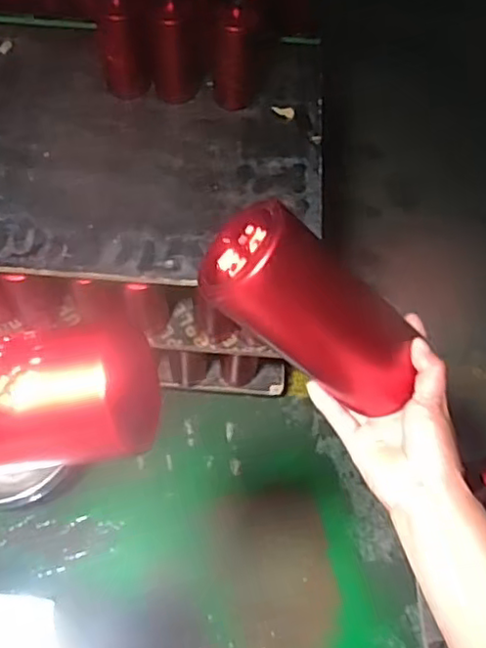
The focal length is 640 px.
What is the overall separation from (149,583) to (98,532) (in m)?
0.155

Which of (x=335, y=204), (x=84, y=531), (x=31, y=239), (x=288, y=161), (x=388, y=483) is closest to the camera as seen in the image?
(x=388, y=483)

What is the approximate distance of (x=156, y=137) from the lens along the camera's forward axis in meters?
1.182

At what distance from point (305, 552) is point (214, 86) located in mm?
972

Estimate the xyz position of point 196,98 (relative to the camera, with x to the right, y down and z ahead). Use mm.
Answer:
(-91, -437, 1241)

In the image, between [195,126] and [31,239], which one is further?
[195,126]

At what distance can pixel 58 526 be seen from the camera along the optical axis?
1.367 meters

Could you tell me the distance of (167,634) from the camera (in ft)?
4.228

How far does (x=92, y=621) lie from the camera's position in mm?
1312

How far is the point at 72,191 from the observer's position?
1.121 m

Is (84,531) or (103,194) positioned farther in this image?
(84,531)

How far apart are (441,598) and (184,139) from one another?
94.6 cm

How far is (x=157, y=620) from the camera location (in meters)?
1.317

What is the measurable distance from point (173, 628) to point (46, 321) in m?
0.675

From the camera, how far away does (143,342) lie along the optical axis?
4.023 ft

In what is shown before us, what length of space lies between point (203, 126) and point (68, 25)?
38.0 cm

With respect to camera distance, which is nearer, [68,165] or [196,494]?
[68,165]

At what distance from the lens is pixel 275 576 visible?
1335 mm

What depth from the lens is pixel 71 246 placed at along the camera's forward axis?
1057 millimetres

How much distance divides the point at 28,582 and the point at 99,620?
0.168m

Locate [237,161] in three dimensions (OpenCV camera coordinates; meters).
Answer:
(-0.011, -0.298, 1.177)

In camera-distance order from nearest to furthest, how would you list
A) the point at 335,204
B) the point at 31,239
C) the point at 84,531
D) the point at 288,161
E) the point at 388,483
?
the point at 388,483 → the point at 31,239 → the point at 288,161 → the point at 84,531 → the point at 335,204

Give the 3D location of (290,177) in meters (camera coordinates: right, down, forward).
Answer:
(0.086, -0.262, 1.148)
